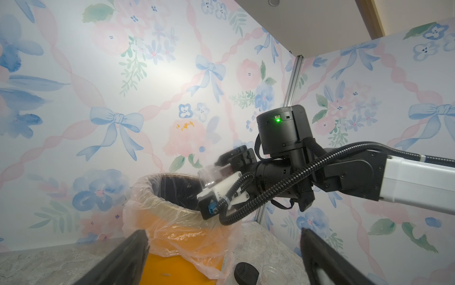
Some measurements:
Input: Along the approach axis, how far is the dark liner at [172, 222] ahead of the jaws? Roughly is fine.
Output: 12 centimeters.
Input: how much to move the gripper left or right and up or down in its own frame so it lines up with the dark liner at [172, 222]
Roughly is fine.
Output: 9 centimeters to the left and 14 centimeters down.
